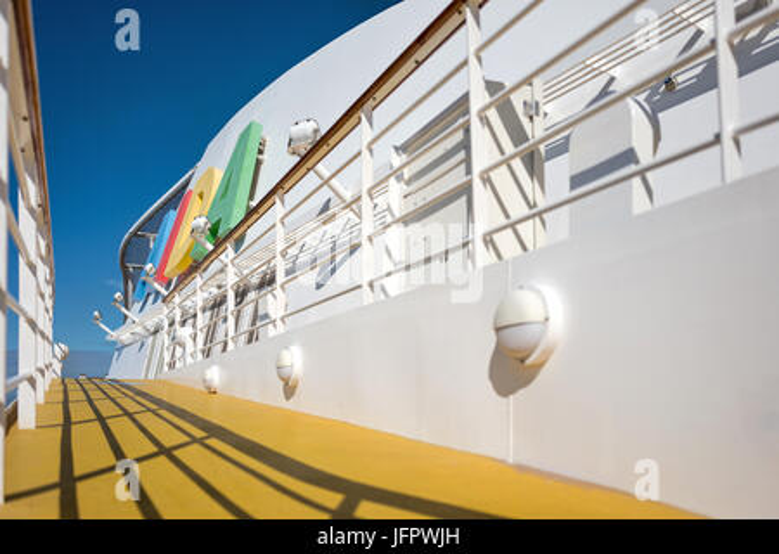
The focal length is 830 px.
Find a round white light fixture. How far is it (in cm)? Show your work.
Position in the image: (528, 326)
Opposite edges: (525, 366), (532, 288)
Size in the image = sqrt((532 - 525)**2 + (366 - 288)**2) = 78 px
Physical size ~ 24.2 cm
Depth = focal length * physical size / size in the image = 830 * 24.2 / 78 = 257.5 cm
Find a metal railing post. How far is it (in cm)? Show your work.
Position in the image: (28, 324)
Opposite edges: (19, 187), (28, 428)
Size in the image = sqrt((28 - 19)**2 + (428 - 187)**2) = 241 px
Physical size ~ 101.0 cm
Depth = focal length * physical size / size in the image = 830 * 101.0 / 241 = 347.8 cm
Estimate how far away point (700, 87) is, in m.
4.308
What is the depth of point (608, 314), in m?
2.432
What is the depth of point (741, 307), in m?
2.175
